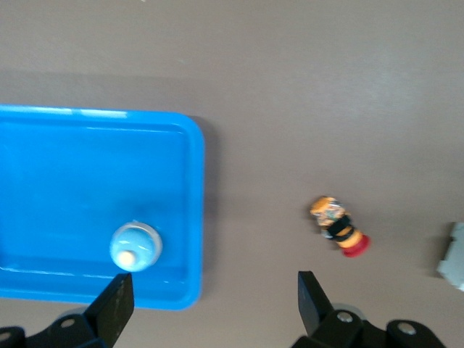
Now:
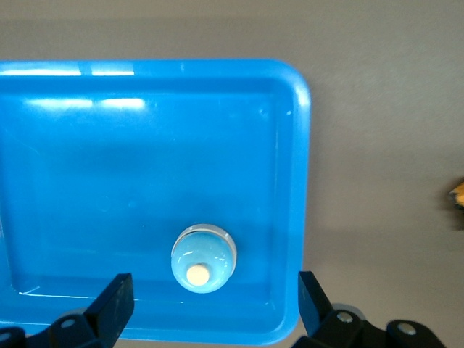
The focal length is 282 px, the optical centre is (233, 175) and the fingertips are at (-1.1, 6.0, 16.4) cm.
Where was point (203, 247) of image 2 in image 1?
[132, 239]
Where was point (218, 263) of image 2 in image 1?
[141, 250]
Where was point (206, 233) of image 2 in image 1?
[136, 229]
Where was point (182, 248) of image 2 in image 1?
[118, 238]
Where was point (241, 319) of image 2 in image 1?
[162, 291]
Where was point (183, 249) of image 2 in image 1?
[118, 239]
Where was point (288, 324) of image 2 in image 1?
[193, 296]
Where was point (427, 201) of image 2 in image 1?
[295, 212]
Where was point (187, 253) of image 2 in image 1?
[120, 242]
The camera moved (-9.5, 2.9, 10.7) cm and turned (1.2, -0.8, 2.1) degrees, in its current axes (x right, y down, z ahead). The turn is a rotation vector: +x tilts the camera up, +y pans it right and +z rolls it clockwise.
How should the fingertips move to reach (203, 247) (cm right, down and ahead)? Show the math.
Match in image 1: (132, 239)
Lens distortion: small
With the camera's turn undone = (132, 239) rotated by (-1.2, 0.8, -2.1) degrees = (138, 249)
Shift in x = 138 - 203 = -65 px
Pixels from centre = 138 - 233 = -95 px
Depth = (focal length · move right - pixels from centre · move ahead) / shift = (282 · (-9.5) - (-95) · 10.7) / (-65) = (-2679 - (-1016.5)) / (-65) = -1662.5 / (-65) = 25.6 cm
Right of the camera = (x - centre x) · depth / focal length = (203 - 233) · 25.6 / 282 = -2.7 cm
Down from the camera = (y - centre y) · depth / focal length = (247 - 175) · 25.6 / 282 = 6.5 cm
Offset = (right, down, depth) - fingertips = (-2.7, 6.5, 25.6) - (-1.1, 6.0, 16.4) = (-1.6, 0.5, 9.2) cm
If I closed now, would that point be between the fingertips? no
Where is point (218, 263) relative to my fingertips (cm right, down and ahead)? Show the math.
Match in image 1: (141, 250)
Lens distortion: small
With the camera's turn undone = (141, 250) rotated by (-1.2, 0.8, -2.1) degrees = (148, 259)
Shift in x = 148 - 218 = -70 px
Pixels from centre = 148 - 233 = -85 px
Depth = (focal length · move right - pixels from centre · move ahead) / shift = (282 · (-9.5) - (-85) · 10.7) / (-70) = (-2679 - (-909.5)) / (-70) = -1769.5 / (-70) = 25.3 cm
Right of the camera = (x - centre x) · depth / focal length = (218 - 233) · 25.3 / 282 = -1.3 cm
Down from the camera = (y - centre y) · depth / focal length = (263 - 175) · 25.3 / 282 = 7.9 cm
Offset = (right, down, depth) - fingertips = (-1.3, 7.9, 25.3) - (-1.1, 6.0, 16.4) = (-0.2, 1.9, 8.9) cm
If I closed now, would that point be between the fingertips? no
